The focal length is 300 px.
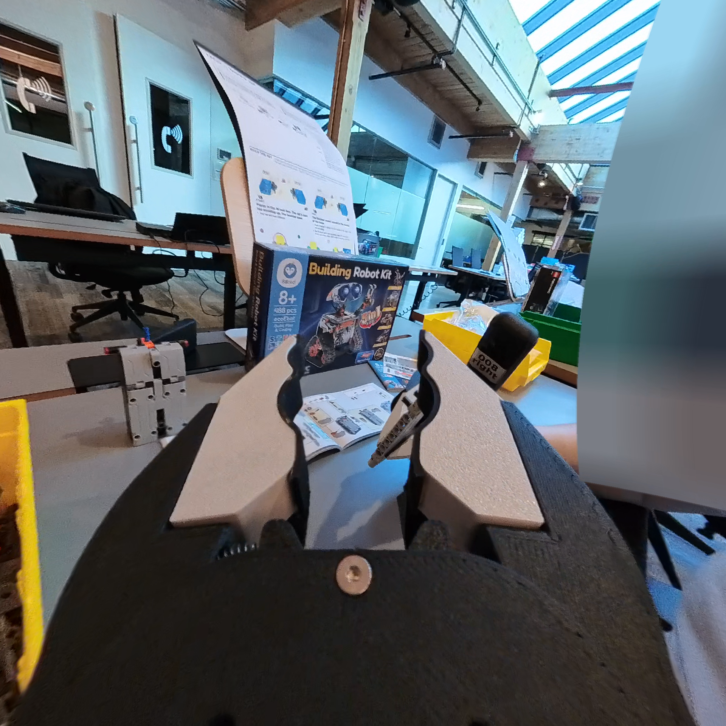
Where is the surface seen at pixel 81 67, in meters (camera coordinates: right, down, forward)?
(-2.715, -2.854, 2.941)

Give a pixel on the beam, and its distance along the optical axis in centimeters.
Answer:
[393,436], 23.9 centimeters

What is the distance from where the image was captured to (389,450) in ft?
0.82

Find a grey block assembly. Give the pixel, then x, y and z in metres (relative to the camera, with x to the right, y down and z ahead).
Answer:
[153,393], at (-0.234, 0.033, 0.339)

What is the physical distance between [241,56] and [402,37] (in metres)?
2.15

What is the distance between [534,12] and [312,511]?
22.866 feet

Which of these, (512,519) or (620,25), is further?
(620,25)

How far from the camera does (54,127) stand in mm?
2976

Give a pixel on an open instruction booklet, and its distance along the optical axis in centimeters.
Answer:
(346, 416), 47.3 centimeters

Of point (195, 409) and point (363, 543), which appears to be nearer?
point (363, 543)

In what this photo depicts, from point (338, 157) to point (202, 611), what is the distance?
82.4 cm

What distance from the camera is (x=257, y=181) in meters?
0.52

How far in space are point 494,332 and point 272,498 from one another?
285 mm

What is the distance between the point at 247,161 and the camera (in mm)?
498

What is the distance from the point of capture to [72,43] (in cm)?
284.0

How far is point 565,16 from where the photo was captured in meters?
4.43

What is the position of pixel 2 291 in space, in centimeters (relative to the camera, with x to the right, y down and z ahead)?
(-161.1, -31.8, 136.0)

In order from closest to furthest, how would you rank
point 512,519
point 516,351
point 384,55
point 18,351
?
point 512,519 < point 516,351 < point 18,351 < point 384,55

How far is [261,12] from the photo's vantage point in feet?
11.28

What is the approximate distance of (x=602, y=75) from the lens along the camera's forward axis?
192.11 inches

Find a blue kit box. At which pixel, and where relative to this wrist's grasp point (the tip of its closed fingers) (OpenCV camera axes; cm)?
[326,310], offset (-6.5, -7.9, 39.1)
